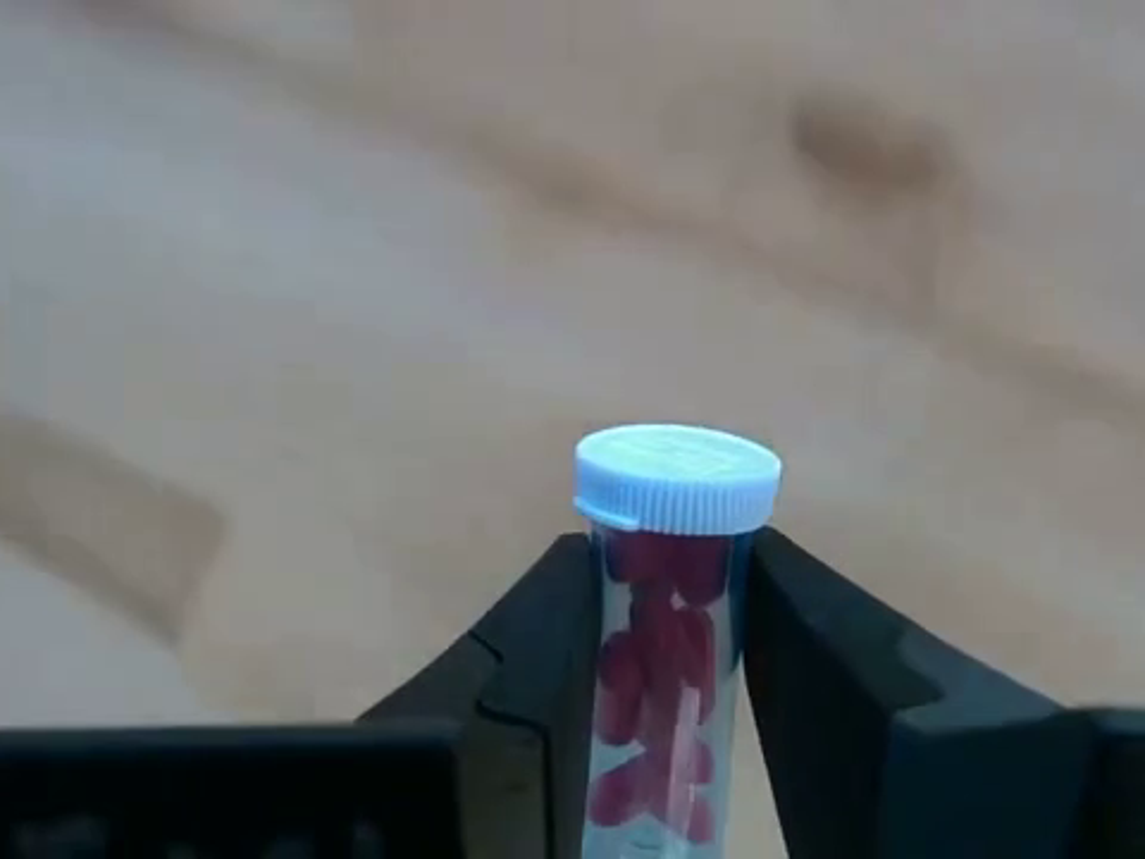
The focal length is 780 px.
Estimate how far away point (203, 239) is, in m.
0.158
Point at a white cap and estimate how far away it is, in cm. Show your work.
Location: (681, 478)
Edges: (576, 480), (778, 480)
Span in pixels = 778 - 576 = 202 px
True span ~ 2.5 cm
Depth = focal length * true span / span in pixels = 780 * 2.5 / 202 = 9.7 cm
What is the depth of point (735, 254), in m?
0.154
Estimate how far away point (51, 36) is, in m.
0.160
